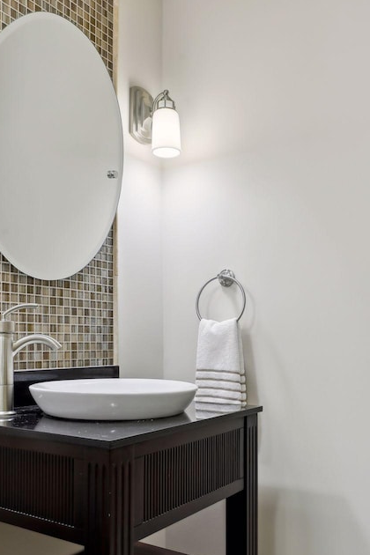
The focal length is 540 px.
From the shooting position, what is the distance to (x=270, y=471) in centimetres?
181

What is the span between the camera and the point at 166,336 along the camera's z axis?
6.99 feet

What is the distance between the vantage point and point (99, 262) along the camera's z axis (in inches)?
74.1

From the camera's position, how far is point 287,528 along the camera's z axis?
174cm

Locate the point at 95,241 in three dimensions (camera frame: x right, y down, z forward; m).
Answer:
(-0.29, -0.11, 1.83)

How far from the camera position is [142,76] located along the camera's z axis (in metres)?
2.14

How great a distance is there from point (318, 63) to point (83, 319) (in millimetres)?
1138

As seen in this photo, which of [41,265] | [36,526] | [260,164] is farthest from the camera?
[260,164]

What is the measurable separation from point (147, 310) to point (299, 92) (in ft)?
3.05

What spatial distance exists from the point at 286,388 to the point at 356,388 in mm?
243

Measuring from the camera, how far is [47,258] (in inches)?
65.5

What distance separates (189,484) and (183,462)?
63mm

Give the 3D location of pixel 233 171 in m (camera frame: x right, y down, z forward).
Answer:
(0.18, -0.38, 2.00)

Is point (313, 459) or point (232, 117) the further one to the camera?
point (232, 117)

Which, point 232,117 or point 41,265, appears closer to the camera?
point 41,265

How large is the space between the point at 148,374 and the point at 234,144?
904 millimetres

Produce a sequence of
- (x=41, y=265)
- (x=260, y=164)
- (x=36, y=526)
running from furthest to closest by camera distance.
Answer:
1. (x=260, y=164)
2. (x=41, y=265)
3. (x=36, y=526)

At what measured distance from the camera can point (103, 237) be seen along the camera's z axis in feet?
6.09

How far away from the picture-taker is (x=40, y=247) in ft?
5.39

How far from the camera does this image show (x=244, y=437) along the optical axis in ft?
4.89

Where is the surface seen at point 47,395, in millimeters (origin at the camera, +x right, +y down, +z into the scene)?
(-323, 279, 1273)

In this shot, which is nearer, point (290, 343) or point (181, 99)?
point (290, 343)

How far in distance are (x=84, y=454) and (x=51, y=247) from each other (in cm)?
78
